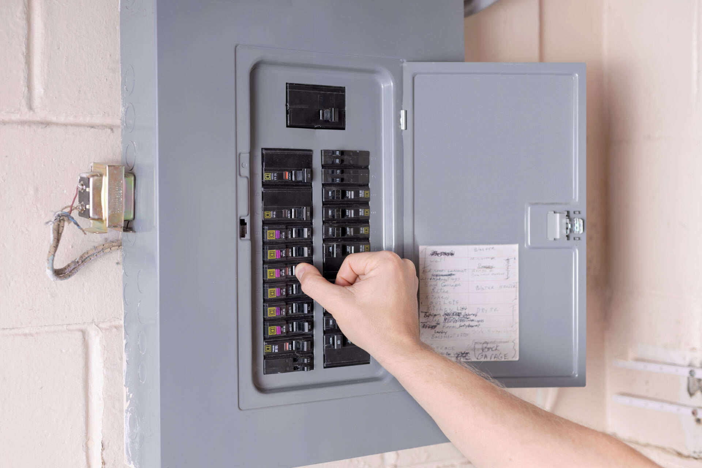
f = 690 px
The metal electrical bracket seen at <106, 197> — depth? Roughly 718mm
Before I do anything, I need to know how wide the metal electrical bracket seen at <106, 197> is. Roughly 58mm
